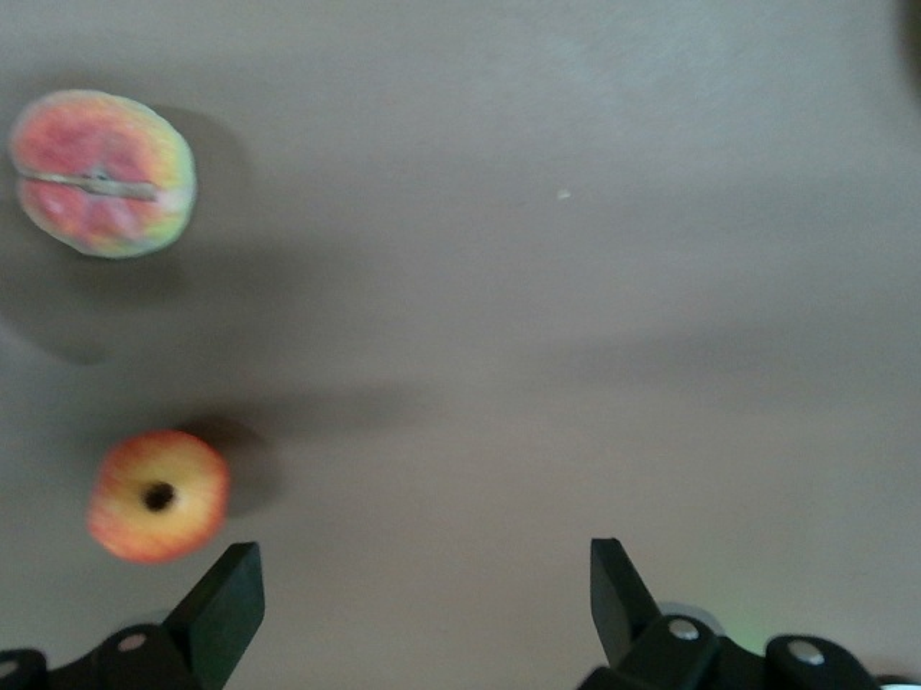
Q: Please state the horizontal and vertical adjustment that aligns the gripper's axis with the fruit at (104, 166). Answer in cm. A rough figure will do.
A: Left: 15 cm, up: 13 cm.
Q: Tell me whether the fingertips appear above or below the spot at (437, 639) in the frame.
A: Above.
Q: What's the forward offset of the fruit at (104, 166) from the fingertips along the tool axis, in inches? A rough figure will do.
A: 4 in.
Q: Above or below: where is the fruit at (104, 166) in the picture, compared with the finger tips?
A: Above.
